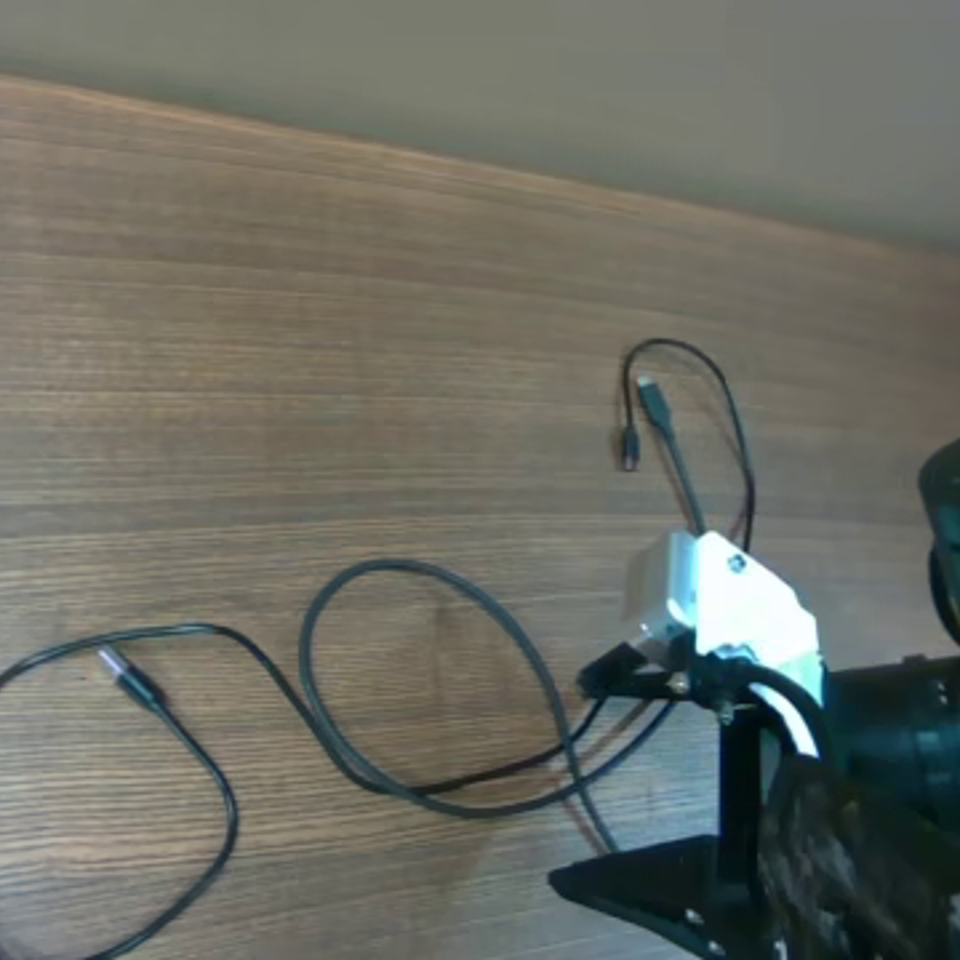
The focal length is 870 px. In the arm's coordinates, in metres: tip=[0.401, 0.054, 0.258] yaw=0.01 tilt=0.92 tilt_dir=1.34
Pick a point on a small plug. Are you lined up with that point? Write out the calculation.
Small plug: at (137, 684)
Where the gripper would land if lowered straight down: (165, 848)
Gap right in the image ~ -0.018 m
Gap up in the image ~ 0.060 m
Image right, in the arm's axes = (cos(yaw), sin(yaw)) = (cos(0.01), sin(0.01)) = (1.000, 0.010)
Image up, in the arm's axes = (-sin(yaw), cos(yaw)) = (-0.010, 1.000)
Move = gap right * image right + gap up * image up = -0.018 * (1.000, 0.010) + 0.060 * (-0.010, 1.000) = (-0.019, 0.060) m
Target = tip + move = (0.401, 0.054) + (-0.019, 0.060) = (0.382, 0.114) m
Length of the move = sqrt((-0.019)**2 + 0.060**2) = 0.063 m
Lined up (within 0.02 m)? 0.063 >= 0.02, so no
